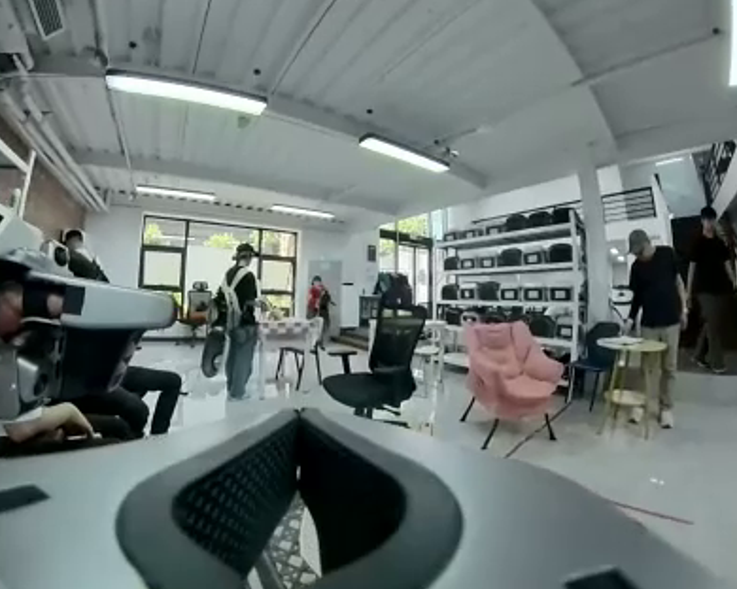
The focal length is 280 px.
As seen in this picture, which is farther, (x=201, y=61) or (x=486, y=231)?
(x=486, y=231)

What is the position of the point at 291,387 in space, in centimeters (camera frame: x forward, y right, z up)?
(315.6, -85.2, -109.6)

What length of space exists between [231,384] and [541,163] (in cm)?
460.7

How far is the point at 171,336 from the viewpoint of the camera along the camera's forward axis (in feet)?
15.80

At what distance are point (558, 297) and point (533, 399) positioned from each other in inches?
65.54

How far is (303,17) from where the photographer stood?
1.37 m

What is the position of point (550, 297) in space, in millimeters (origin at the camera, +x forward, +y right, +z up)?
(3183, 2113, -56)

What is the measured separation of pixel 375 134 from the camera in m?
2.44

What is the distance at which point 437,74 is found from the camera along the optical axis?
2024 millimetres

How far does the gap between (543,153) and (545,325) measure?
210.5cm

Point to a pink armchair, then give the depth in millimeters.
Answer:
[516, 365], 2395 millimeters

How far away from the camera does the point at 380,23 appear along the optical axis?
4.900 ft

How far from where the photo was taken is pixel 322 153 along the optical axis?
3356mm

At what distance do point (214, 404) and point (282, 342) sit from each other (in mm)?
927

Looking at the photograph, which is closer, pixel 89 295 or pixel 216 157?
pixel 89 295

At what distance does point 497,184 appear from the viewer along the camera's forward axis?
4.03 metres

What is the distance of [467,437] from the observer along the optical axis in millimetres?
2187

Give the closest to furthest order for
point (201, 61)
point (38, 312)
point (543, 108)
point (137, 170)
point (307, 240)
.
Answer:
point (38, 312) < point (201, 61) < point (543, 108) < point (137, 170) < point (307, 240)
